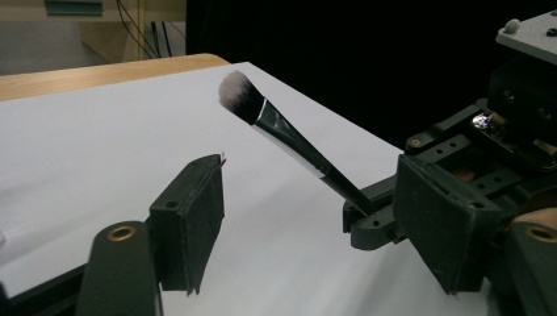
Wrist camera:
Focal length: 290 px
For this image, is the surface at (124, 116) less than 60 cm away from the camera? (Y/N) Answer: Y
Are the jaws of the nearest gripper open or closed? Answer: The nearest gripper's jaws are open.
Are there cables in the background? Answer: Yes, some dark cables hang in the background at the upper left.
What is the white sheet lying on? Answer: The white sheet is lying on a wooden table.
Work out which of the surface at (65, 36) and the surface at (526, 211) is closer to the camera. Tell me briefly. Answer: Going with the surface at (526, 211).
If I'm looking through this camera, how far away is the makeup brush at (289, 136)? (Unit: cm) Tell me briefly. Answer: About 9.2 cm.
